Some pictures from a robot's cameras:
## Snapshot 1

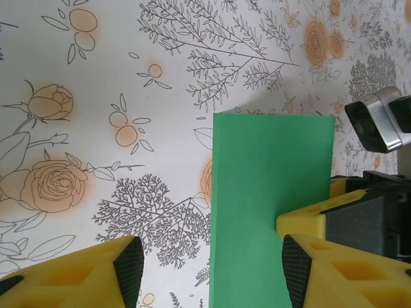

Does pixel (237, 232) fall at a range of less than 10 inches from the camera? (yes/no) Yes
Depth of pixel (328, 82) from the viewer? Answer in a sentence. The distance from the camera to pixel (328, 82) comes out to 10.4 inches.
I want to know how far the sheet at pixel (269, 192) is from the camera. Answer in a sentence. From the lens, the sheet at pixel (269, 192) is about 7.1 inches away.
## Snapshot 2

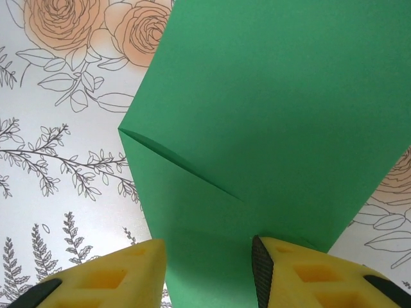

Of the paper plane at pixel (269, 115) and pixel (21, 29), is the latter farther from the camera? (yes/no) Yes
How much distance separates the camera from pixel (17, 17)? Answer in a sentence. In this image, the depth of pixel (17, 17) is roughly 4.4 inches.
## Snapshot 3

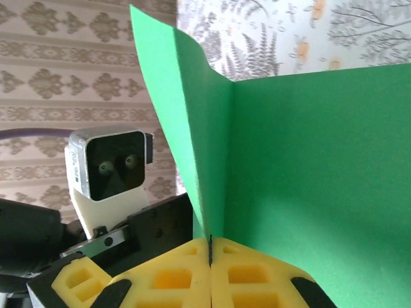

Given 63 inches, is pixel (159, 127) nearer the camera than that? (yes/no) Yes
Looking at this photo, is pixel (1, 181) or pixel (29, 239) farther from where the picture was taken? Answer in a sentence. When pixel (1, 181) and pixel (29, 239) are compared by camera distance, the farther is pixel (1, 181).
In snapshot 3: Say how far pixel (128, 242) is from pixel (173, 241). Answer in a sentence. The estimated distance from pixel (173, 241) to pixel (128, 242) is 1.4 inches.
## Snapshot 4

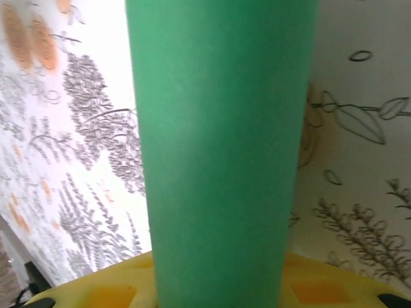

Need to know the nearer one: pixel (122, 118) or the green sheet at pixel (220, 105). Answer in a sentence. Comparing how far pixel (122, 118) and the green sheet at pixel (220, 105) are from the camera, the nearer is the green sheet at pixel (220, 105).
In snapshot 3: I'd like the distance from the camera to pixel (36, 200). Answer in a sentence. The range from the camera to pixel (36, 200) is 24.4 inches.
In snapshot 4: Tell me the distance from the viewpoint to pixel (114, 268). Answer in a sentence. From the lens, pixel (114, 268) is about 3.1 inches away.
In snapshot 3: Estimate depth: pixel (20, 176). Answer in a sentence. From where the picture was taken, pixel (20, 176) is about 23.5 inches away.
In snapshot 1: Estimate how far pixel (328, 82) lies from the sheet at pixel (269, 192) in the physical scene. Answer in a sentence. The estimated distance from pixel (328, 82) to the sheet at pixel (269, 192) is 6.2 inches.
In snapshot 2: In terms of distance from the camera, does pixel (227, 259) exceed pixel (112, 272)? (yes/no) Yes
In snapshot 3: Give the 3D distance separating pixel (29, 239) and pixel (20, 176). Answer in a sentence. The actual distance between pixel (29, 239) and pixel (20, 176) is close to 20.6 inches.
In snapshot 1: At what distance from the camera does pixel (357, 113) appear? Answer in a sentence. From the lens, pixel (357, 113) is about 7.2 inches away.
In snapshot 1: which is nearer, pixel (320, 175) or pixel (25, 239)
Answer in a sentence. Of pixel (320, 175) and pixel (25, 239), nearest the camera position is pixel (25, 239).
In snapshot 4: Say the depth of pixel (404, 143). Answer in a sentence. Pixel (404, 143) has a depth from the camera of 2.5 inches.
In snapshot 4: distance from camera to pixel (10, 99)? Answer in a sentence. Seen from the camera, pixel (10, 99) lies at a depth of 10.1 inches.
